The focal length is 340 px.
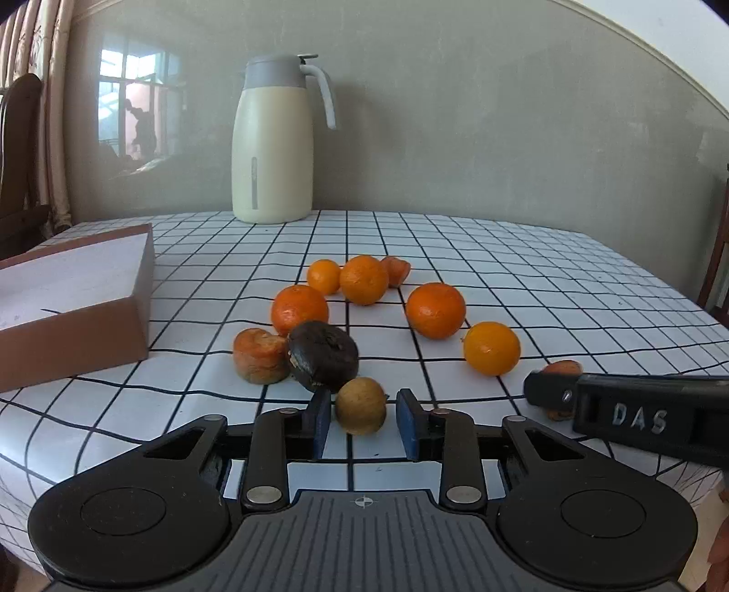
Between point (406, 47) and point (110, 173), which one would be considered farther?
point (110, 173)

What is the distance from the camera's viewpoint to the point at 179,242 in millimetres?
415

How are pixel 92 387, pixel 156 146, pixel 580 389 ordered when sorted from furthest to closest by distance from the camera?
1. pixel 156 146
2. pixel 92 387
3. pixel 580 389

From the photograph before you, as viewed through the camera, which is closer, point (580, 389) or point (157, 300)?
point (580, 389)

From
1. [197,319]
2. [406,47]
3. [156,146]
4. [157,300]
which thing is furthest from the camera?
[156,146]

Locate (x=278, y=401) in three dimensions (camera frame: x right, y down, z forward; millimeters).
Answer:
(-47, 47, 177)

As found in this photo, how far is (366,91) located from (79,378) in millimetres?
605

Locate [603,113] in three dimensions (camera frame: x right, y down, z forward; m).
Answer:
(0.538, -0.455, 0.524)

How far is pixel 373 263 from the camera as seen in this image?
0.268 meters

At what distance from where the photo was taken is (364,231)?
1.580ft

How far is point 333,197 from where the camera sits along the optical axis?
2.005 feet

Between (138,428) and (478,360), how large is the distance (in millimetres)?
198

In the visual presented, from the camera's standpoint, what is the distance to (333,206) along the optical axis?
0.619 metres

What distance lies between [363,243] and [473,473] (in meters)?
0.385

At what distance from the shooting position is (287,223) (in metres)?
0.498

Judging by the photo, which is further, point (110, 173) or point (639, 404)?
point (110, 173)

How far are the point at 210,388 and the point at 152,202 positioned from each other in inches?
24.00

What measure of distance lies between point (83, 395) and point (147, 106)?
2.101ft

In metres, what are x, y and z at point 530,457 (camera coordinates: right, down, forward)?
(0.040, 0.034, 0.071)

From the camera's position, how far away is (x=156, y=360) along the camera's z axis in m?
0.196

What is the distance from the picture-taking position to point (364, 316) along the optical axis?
10.41 inches

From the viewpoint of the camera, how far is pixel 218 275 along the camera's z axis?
1.053 feet

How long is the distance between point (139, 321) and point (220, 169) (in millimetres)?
502
